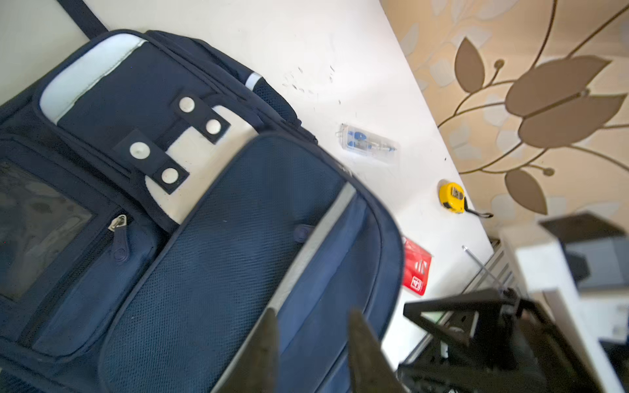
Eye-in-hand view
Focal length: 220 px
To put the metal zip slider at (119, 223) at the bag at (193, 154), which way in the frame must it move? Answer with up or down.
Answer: up
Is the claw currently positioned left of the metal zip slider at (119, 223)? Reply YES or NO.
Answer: NO
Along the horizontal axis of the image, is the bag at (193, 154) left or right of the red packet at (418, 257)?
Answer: left
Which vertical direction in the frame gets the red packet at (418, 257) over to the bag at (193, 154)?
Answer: up
